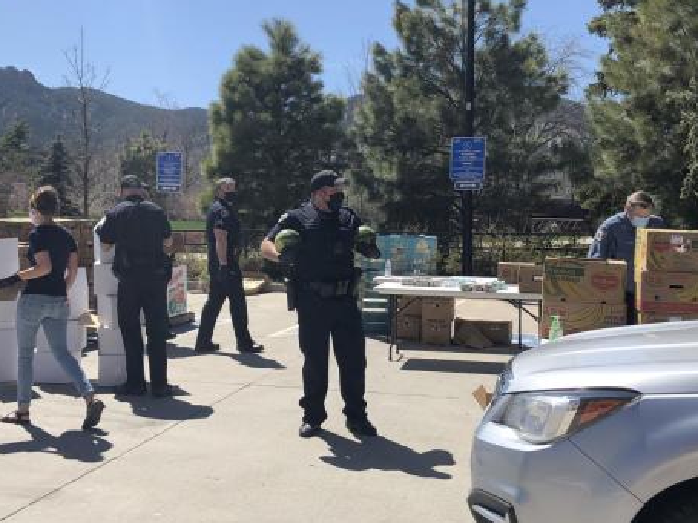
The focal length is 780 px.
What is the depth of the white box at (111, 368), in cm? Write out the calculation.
Edge pixels: (111, 353), (111, 387)
Real size: about 31.2 cm
Apparent size = 387 - 353 = 34 px
Distance from the camera = focal length * real size / apparent size = 780 * 31.2 / 34 = 715.8 cm
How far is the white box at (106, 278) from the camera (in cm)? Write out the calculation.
Edge pixels: (105, 264), (105, 296)
Real size: about 28.8 cm
Apparent size = 296 - 264 = 32 px
Distance from the camera = focal length * real size / apparent size = 780 * 28.8 / 32 = 702.0 cm
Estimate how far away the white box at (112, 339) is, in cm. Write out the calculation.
Edge pixels: (111, 327), (111, 355)
Real size: about 24.9 cm
Apparent size = 355 - 327 = 28 px
Distance from the camera = focal length * real size / apparent size = 780 * 24.9 / 28 = 693.6 cm
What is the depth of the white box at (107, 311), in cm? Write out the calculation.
Edge pixels: (106, 295), (107, 328)
Real size: about 30.8 cm
Apparent size = sqrt((107 - 106)^2 + (328 - 295)^2) = 33 px
Distance from the camera = focal length * real size / apparent size = 780 * 30.8 / 33 = 728.0 cm
